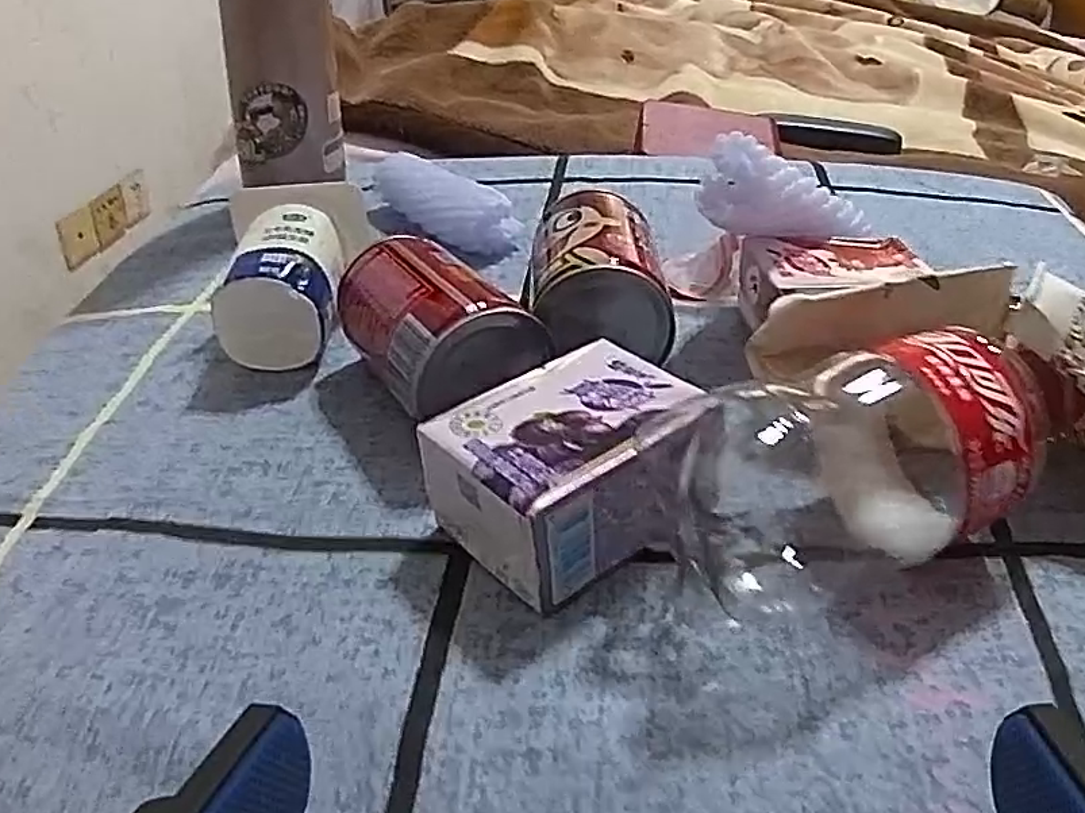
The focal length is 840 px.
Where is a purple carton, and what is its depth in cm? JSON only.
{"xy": [565, 476], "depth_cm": 19.7}
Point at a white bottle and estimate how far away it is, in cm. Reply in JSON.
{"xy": [274, 300], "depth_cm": 27.6}
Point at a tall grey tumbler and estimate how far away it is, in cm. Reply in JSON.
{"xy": [274, 37], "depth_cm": 36.7}
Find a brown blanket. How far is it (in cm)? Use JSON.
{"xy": [930, 84], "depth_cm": 90.4}
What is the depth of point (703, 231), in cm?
40.5
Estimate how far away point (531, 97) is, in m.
0.75
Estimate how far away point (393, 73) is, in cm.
69.5
